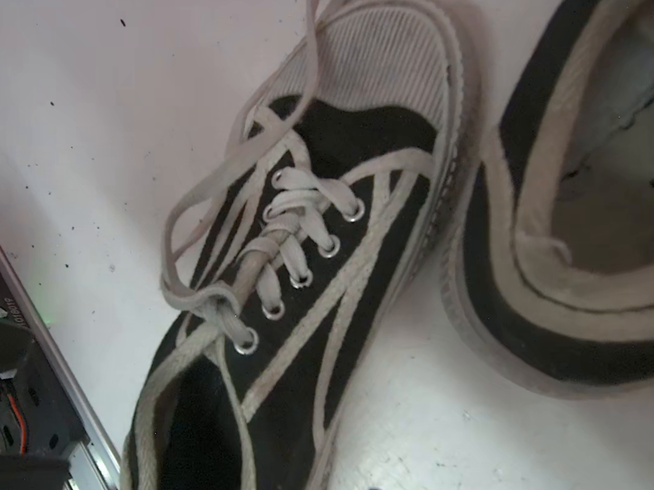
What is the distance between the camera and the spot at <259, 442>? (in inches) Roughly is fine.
~5 inches

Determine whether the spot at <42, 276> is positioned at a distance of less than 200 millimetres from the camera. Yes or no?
no

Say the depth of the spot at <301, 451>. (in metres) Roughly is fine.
~0.14 metres

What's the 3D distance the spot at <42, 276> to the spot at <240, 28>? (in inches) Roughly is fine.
~8 inches

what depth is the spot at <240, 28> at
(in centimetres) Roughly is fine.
~24 centimetres

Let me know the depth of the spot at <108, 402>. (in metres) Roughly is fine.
~0.25 metres

